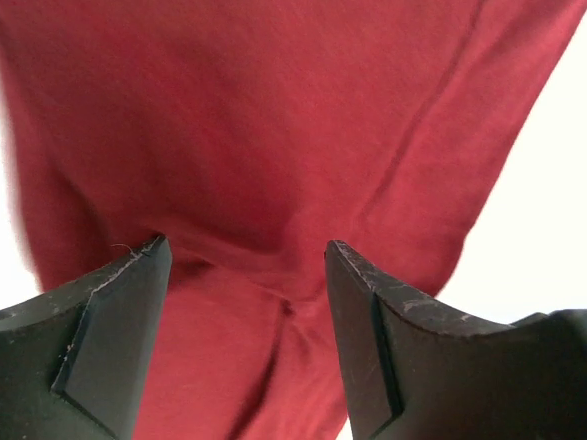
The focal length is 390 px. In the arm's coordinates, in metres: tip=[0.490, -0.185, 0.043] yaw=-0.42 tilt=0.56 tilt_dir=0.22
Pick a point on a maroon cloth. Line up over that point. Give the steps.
Maroon cloth: pixel (257, 112)
Spot straight below the gripper: (229, 227)
Error right in the picture ≈ 0.015 m
Error up in the picture ≈ 0.044 m
Picture right, in the arm's axes = (cos(yaw), sin(yaw)) = (cos(-0.42), sin(-0.42)) = (0.913, -0.408)
Picture up, in the arm's axes = (-sin(yaw), cos(yaw)) = (0.408, 0.913)
Move = error right · picture right + error up · picture up = 0.015 · (0.913, -0.408) + 0.044 · (0.408, 0.913) = (0.032, 0.034) m
Target = tip + move = (0.490, -0.185) + (0.032, 0.034) = (0.522, -0.151) m
Length of the move = √(0.032² + 0.034²) = 0.047 m
Lined up before the move (within 0.02 m)? 0.047 ≥ 0.02, so no
